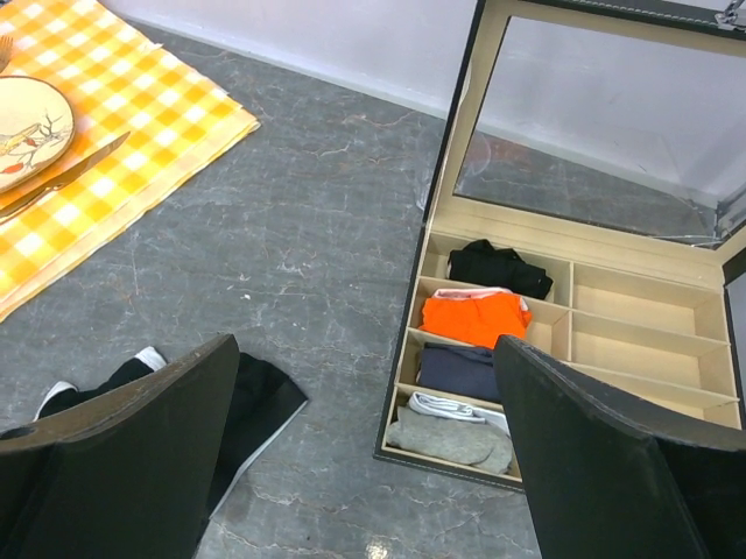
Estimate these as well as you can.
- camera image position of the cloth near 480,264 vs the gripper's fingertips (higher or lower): higher
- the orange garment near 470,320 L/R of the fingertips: right
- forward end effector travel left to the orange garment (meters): 0.179
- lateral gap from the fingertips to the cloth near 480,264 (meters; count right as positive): 0.120
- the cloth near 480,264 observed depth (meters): 0.482
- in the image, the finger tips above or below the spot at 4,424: above
